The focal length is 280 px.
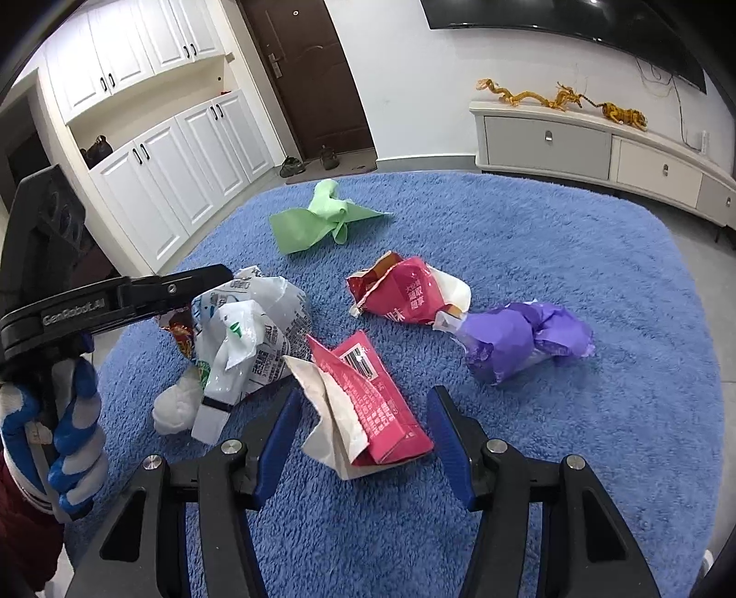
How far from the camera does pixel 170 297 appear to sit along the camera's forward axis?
0.400 feet

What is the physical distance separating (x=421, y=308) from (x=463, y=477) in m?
0.092

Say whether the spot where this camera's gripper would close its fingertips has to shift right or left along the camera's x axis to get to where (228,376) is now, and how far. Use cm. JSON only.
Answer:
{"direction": "left", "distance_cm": 6.4}

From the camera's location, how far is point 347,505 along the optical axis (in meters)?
0.104

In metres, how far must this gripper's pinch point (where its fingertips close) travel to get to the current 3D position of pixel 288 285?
0.073

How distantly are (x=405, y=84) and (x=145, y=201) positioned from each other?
163.8 centimetres

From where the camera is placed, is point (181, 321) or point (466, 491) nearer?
point (466, 491)

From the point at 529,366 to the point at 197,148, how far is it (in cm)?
221.4

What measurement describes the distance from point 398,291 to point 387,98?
1.542 meters

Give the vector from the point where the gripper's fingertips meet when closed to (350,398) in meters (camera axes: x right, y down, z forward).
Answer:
(-0.006, -0.006, -0.023)

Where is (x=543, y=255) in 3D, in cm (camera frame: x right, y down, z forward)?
(12.4, -4.5, 16.3)

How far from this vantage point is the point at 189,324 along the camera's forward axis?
13.8cm

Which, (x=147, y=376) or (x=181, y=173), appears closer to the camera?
(x=147, y=376)

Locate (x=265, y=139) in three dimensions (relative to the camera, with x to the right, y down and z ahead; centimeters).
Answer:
(-85.3, -157.2, 198.7)

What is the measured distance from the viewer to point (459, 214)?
21.7 cm

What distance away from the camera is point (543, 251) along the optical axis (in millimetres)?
165

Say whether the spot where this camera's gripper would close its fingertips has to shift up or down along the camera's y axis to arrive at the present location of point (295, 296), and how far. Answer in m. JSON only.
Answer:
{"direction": "up", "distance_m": 0.049}

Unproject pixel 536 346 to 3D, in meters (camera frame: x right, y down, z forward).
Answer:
(0.075, 0.011, 0.106)

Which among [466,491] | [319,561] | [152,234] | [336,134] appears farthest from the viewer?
[336,134]

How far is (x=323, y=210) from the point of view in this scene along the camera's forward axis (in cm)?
21.2

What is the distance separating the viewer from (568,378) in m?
0.109

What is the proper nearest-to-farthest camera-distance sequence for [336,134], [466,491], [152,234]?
[466,491]
[152,234]
[336,134]

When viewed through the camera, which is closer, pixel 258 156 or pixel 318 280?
pixel 318 280

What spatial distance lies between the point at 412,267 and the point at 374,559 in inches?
5.52

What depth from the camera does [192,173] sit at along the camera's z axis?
1.502m

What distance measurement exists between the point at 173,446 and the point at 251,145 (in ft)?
8.121

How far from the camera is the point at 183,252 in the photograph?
161.0 cm
